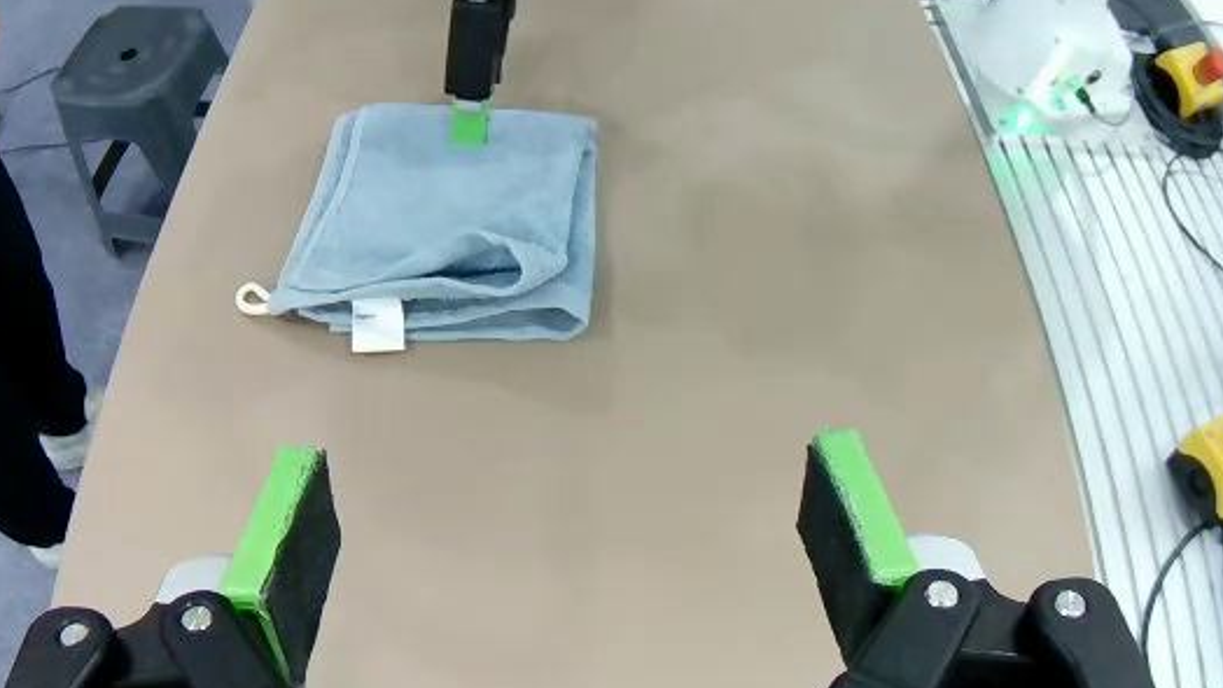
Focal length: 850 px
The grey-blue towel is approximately 194 mm in width.
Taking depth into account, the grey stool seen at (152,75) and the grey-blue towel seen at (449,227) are 1006 mm apart.
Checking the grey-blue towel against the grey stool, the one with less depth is the grey-blue towel.
